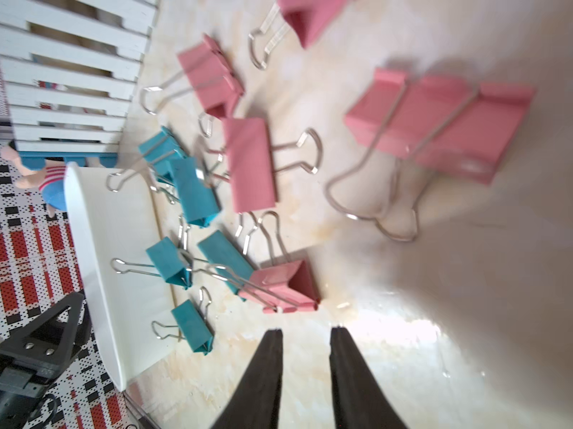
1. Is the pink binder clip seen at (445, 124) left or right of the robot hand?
right
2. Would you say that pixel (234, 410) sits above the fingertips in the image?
no
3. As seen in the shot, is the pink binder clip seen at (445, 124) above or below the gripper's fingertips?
above
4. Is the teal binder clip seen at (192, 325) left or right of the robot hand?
left
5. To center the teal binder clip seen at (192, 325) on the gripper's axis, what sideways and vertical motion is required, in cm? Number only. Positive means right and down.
(-11.2, 11.5)
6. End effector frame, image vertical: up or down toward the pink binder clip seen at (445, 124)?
up
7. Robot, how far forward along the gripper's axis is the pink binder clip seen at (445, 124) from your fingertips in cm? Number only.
1.3
